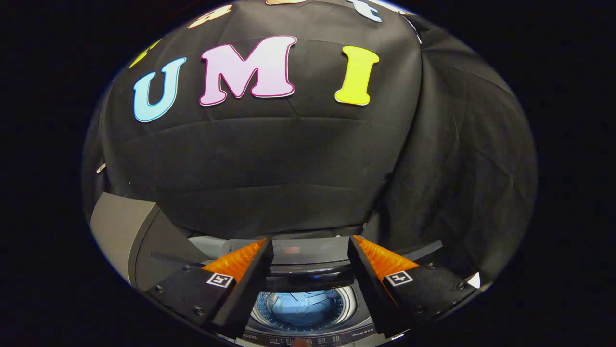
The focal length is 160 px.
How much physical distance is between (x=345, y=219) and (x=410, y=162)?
0.55 meters

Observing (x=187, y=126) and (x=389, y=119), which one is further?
(x=389, y=119)

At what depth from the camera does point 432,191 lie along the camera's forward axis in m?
0.56

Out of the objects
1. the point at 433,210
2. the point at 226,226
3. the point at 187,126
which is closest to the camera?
the point at 187,126

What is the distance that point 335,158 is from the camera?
2.208 feet

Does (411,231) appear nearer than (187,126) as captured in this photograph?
No

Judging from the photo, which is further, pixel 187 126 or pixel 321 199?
pixel 321 199

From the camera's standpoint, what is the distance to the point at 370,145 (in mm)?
655

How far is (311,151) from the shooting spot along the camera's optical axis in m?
0.63

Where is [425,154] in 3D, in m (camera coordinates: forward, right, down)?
(0.566, 0.515, -0.129)

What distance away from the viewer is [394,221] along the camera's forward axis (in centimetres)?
78.6

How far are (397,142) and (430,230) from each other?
523 mm

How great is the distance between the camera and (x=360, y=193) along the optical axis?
83.1 centimetres

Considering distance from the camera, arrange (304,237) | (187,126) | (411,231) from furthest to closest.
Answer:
(304,237) → (411,231) → (187,126)

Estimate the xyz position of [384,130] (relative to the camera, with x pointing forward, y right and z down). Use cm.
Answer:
(61.7, 32.5, -25.0)

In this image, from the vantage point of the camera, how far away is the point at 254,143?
57.2 cm

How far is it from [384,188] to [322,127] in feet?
1.77

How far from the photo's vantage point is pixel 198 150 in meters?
0.53

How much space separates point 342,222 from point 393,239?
36.0cm

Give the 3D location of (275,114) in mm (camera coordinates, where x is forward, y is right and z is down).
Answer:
(519, -129, -271)

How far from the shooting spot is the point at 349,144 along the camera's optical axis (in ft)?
2.10

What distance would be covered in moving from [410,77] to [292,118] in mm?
594

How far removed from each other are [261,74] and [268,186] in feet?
1.76
